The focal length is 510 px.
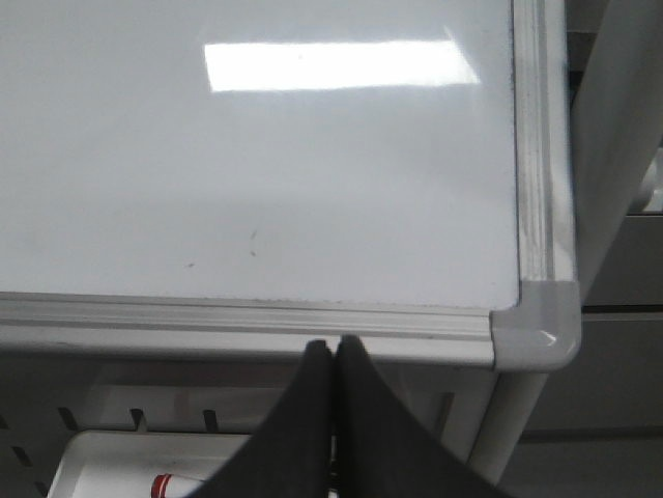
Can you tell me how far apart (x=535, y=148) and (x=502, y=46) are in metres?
0.044

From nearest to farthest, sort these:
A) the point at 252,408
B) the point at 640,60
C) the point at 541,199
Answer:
the point at 640,60 < the point at 541,199 < the point at 252,408

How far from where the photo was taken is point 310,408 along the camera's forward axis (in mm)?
83

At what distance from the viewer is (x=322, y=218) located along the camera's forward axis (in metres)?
0.188

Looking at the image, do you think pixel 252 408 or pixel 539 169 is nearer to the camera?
pixel 539 169

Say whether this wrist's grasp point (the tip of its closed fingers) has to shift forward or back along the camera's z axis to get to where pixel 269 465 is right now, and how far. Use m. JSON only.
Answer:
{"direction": "back", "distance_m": 0.050}

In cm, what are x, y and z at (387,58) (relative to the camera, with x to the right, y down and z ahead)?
(2.1, -7.1, 20.0)

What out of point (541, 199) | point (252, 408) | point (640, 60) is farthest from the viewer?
point (252, 408)

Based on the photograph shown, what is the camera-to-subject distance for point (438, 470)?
2.60 inches

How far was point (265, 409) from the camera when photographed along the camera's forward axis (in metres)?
0.290

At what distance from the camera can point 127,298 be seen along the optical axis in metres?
0.179

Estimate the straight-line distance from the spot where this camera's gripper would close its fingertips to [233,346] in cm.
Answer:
6.6

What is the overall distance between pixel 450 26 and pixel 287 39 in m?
0.065

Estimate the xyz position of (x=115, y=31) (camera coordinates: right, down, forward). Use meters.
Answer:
(-0.085, -0.080, 0.199)

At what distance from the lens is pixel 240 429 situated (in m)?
0.299

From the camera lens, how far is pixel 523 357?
17.3cm

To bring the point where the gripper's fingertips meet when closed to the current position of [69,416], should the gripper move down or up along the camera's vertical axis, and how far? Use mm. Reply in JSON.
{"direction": "down", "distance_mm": 69}

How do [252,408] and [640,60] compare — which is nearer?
[640,60]

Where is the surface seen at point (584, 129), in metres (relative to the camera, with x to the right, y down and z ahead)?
(0.091, -0.040, 0.187)

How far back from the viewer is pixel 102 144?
19.1 cm

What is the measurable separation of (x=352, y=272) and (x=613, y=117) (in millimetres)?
101

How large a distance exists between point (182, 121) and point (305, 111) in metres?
0.047

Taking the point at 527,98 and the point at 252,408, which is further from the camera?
the point at 252,408

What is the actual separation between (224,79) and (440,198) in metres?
0.095

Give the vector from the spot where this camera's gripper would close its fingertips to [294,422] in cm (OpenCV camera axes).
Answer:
(-0.7, -0.3, -3.8)

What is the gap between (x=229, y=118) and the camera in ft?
0.638
